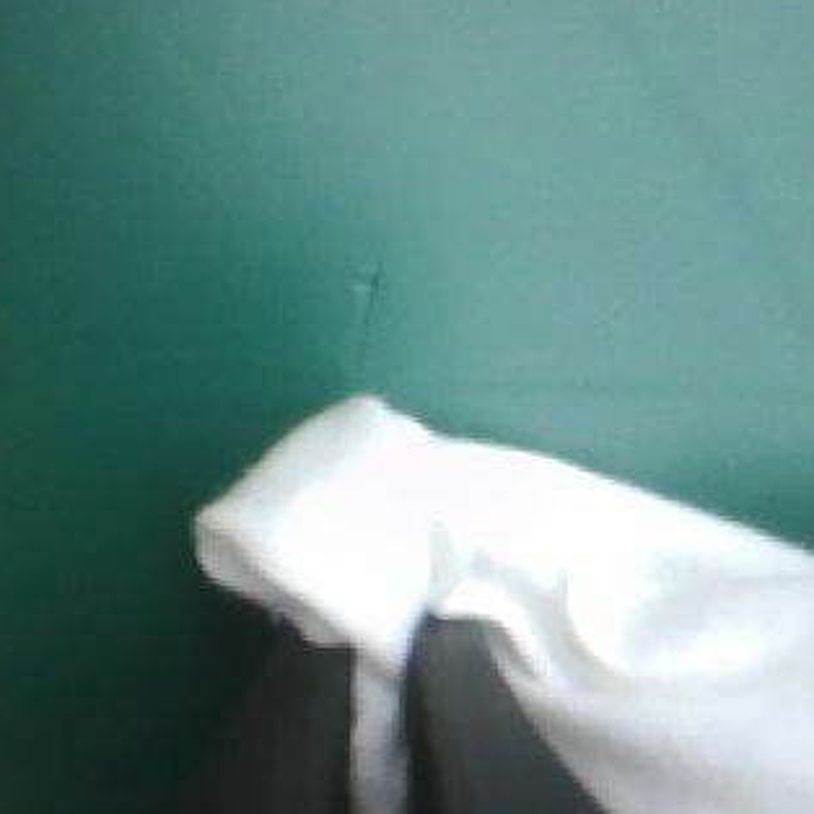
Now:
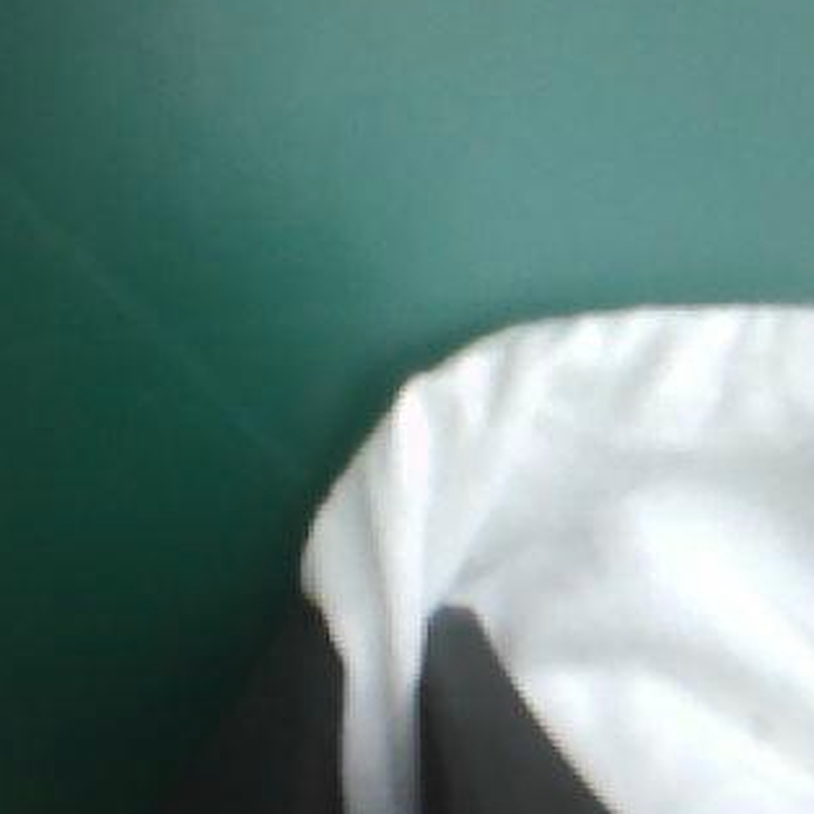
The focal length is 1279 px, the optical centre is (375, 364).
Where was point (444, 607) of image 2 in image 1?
moved
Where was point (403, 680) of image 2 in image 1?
moved
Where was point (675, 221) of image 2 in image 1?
out of view
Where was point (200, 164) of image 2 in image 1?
out of view
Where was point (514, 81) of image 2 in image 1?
out of view
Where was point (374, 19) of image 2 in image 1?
out of view
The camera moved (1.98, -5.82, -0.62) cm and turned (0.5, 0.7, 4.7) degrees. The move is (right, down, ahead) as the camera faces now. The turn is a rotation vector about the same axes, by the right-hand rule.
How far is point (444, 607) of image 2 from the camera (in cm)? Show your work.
Same point in image 1: it moved, so can't triangulate
Estimated depth ≈ 11.7 cm
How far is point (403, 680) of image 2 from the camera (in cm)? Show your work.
Same point in image 1: it moved, so can't triangulate
Estimated depth ≈ 10.9 cm
